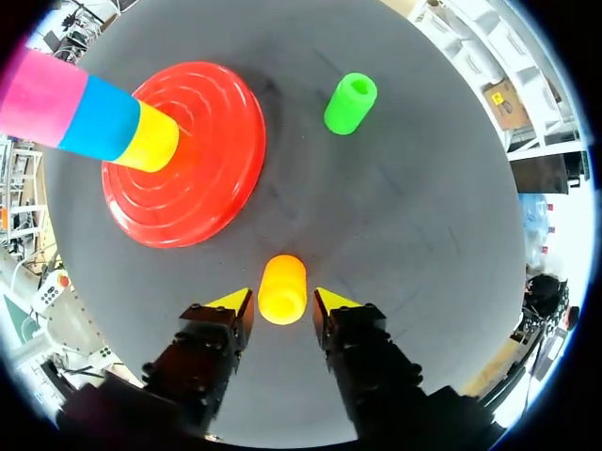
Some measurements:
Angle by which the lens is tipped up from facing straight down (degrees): 6
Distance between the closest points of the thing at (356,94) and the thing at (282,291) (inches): 3.8
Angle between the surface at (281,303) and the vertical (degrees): 85
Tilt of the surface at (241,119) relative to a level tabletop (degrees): 3
